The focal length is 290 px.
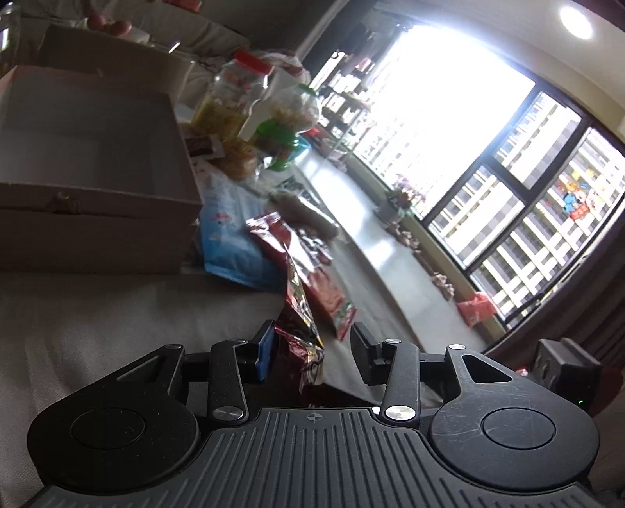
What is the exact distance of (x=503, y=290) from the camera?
7.907 feet

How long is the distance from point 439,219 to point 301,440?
3040 mm

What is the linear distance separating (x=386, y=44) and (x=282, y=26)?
128.3cm

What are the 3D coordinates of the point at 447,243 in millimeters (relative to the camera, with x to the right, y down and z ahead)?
(1345, -150, 2717)

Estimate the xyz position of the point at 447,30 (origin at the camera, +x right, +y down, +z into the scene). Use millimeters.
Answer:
(1564, -2666, 2360)

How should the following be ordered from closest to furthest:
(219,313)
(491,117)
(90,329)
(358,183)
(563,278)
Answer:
(90,329)
(219,313)
(563,278)
(491,117)
(358,183)

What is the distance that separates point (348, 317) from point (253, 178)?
0.237 metres

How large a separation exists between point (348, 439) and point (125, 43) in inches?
16.61

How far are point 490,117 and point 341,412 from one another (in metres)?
3.160

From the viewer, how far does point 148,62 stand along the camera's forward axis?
266 millimetres

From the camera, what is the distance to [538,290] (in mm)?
2216

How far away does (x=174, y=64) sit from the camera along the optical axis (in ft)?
0.961

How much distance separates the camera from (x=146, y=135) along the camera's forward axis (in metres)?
0.284

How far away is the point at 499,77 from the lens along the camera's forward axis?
2127mm

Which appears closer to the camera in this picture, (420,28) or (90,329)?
(90,329)

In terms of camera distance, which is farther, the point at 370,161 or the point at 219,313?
the point at 370,161

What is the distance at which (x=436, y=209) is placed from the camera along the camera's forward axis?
2713 mm

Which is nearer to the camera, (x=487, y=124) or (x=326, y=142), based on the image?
(x=487, y=124)

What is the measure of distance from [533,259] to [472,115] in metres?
1.550

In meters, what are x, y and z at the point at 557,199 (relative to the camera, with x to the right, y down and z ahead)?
(2.358, -0.567, 2.048)

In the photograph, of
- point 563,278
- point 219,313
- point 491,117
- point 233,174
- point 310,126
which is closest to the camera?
point 219,313

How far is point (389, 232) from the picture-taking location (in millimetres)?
2605

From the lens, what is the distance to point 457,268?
244.9cm
